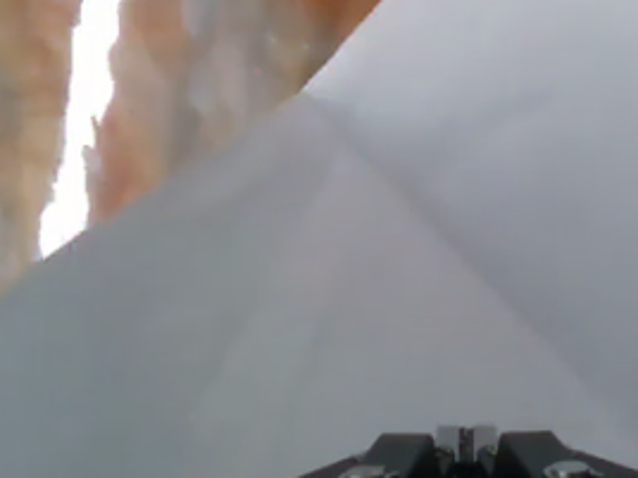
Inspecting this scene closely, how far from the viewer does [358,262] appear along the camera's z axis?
0.327 m

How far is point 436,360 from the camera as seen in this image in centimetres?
32.7

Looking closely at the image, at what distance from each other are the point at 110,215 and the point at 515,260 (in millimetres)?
142

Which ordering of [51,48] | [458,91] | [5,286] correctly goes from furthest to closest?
1. [5,286]
2. [51,48]
3. [458,91]

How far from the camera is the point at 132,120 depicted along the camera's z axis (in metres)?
0.350

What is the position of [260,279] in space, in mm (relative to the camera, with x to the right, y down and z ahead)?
(-18, 13, 349)

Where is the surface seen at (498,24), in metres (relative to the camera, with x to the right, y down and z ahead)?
(0.047, -0.056, 0.276)

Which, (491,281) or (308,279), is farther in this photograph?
(308,279)

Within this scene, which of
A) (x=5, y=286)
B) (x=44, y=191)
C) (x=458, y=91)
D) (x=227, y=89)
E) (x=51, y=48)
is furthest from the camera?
(x=5, y=286)

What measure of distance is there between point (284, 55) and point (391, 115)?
37 millimetres

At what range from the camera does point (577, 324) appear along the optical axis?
299 mm

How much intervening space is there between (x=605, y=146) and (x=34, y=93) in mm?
191

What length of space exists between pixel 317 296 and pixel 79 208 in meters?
0.091

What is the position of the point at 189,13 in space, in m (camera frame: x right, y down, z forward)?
(-0.038, -0.067, 0.324)

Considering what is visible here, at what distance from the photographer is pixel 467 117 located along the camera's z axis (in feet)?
0.952

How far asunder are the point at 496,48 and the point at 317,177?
7.2 centimetres

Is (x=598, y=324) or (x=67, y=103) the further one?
(x=67, y=103)

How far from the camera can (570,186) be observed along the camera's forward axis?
28.3 centimetres

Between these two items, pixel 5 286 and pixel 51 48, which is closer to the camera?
pixel 51 48

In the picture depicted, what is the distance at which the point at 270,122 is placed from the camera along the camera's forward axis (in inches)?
12.77

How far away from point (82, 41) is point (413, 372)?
145 mm

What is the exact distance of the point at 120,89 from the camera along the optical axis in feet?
1.140

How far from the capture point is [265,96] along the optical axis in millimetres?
322
